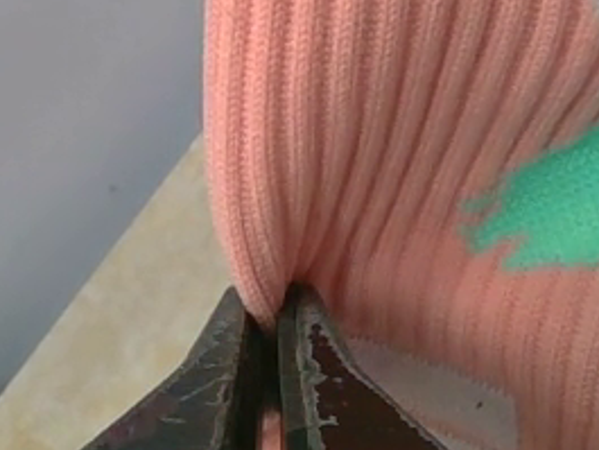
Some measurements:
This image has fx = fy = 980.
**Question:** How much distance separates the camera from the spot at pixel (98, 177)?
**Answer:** 78 cm

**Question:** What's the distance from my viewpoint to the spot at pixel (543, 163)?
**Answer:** 12 cm

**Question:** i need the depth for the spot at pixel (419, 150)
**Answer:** 12 cm

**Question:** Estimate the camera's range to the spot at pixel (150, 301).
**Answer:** 68 cm

